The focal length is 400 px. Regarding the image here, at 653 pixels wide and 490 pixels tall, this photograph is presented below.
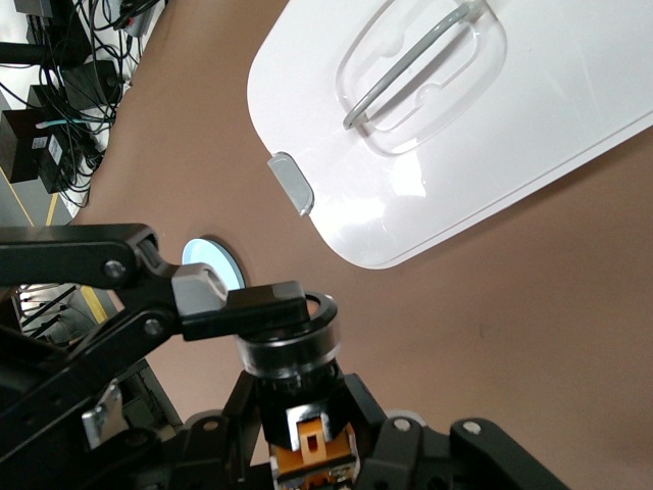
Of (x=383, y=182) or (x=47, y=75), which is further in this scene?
(x=47, y=75)

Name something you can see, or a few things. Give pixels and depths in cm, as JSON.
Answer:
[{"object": "orange switch", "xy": [312, 445], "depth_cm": 12.6}]

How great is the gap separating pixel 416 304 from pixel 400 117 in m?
0.300

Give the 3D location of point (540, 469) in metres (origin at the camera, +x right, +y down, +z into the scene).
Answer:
(0.051, 0.053, 0.094)

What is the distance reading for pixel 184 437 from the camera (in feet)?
0.388

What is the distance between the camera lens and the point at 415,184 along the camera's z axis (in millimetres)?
315

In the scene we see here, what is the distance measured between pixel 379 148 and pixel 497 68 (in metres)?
0.103

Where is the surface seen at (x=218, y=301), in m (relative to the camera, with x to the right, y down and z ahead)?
(-0.035, 0.018, 0.126)

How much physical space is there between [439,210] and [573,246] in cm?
18.6

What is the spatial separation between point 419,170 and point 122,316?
0.246 m

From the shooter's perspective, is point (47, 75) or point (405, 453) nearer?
point (405, 453)

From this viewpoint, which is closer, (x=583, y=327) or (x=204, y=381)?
(x=583, y=327)

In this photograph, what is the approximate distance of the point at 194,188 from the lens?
76.0cm

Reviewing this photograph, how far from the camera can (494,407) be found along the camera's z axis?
0.517 meters

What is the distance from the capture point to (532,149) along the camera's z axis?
259 mm

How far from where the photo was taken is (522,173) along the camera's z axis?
0.268 metres

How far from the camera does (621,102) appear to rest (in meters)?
0.225

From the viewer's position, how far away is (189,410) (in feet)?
3.742
